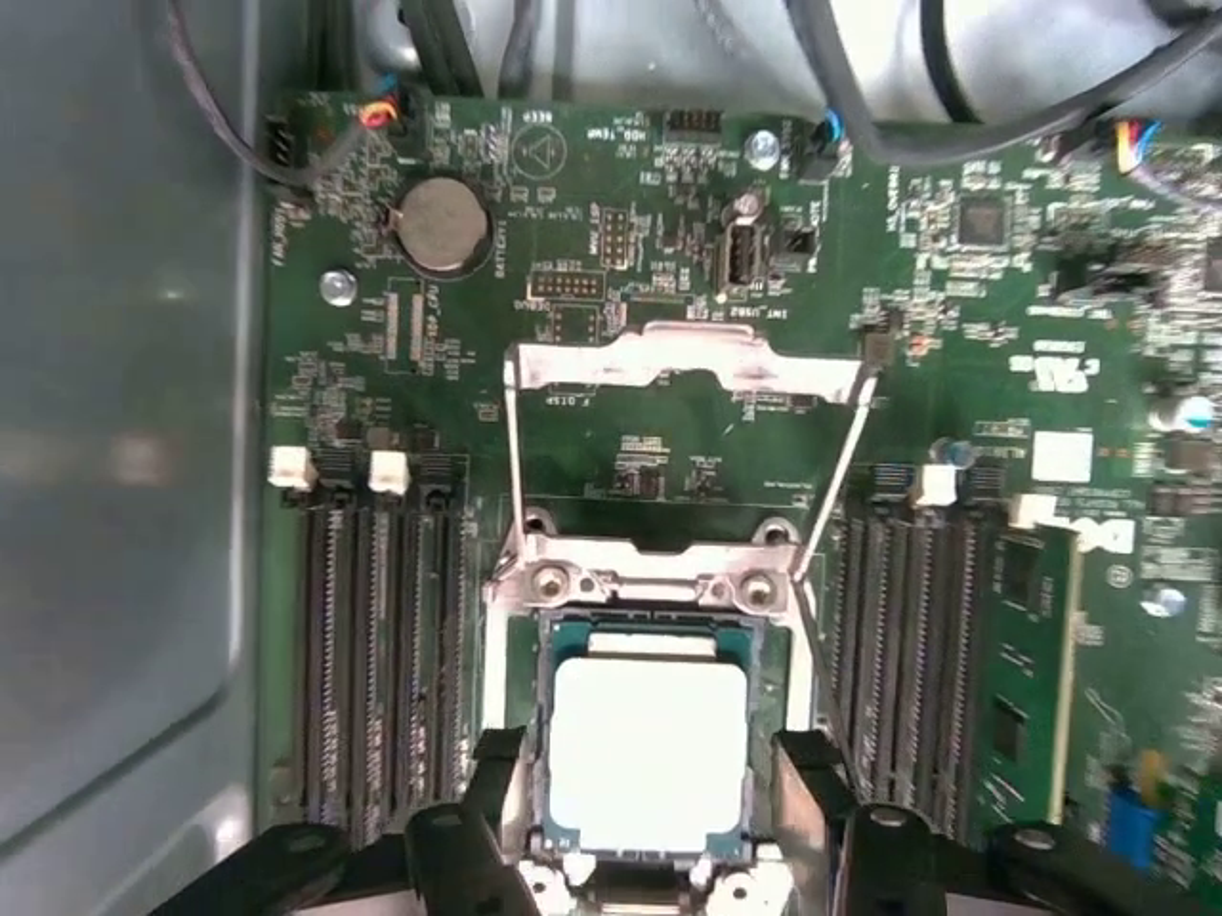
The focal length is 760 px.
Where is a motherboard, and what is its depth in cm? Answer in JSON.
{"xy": [545, 313], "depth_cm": 17.5}
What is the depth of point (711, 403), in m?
0.18
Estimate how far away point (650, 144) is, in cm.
17.4
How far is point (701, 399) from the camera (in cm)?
17.6
